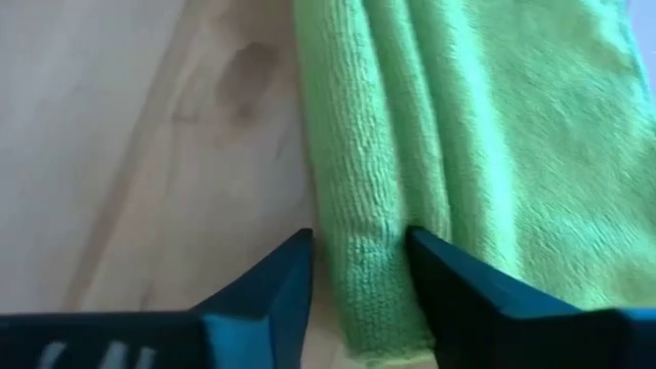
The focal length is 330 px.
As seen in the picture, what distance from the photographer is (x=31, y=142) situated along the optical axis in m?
0.102

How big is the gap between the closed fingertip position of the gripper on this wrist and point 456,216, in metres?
0.032

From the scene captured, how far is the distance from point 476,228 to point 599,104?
0.277 feet

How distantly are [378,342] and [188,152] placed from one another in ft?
0.274

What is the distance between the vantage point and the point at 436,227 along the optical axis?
106 millimetres

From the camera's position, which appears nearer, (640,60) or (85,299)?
(85,299)

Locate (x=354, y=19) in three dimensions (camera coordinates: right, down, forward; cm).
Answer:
(0.7, -5.7, 11.3)

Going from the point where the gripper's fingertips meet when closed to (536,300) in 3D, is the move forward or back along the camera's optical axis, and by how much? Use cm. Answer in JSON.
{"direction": "back", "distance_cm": 4.8}

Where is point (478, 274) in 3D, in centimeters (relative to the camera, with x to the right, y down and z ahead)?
(3.2, 1.9, 7.2)

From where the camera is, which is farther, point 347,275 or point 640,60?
point 640,60

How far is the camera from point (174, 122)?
0.360ft

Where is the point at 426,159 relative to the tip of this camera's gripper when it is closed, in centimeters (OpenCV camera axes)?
(2.1, -2.7, 0.2)

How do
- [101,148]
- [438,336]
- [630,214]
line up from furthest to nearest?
1. [630,214]
2. [101,148]
3. [438,336]

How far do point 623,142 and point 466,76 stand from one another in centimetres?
7.4

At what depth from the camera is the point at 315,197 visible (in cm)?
11.3

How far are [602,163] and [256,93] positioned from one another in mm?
139

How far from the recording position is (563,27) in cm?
14.4

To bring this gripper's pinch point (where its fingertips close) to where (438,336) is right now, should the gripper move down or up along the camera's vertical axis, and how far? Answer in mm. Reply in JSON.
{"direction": "down", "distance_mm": 20}

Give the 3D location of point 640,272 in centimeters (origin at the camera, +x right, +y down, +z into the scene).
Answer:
(11.6, 3.3, 12.4)

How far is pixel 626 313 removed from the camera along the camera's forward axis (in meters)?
0.036

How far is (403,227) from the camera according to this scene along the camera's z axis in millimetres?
104

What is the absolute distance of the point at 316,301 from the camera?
0.107 m

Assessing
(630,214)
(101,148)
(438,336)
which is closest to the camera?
(438,336)

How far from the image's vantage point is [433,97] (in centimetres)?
12.1

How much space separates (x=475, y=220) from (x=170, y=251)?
9.9 centimetres

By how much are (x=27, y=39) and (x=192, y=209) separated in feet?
0.256

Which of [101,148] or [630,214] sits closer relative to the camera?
[101,148]
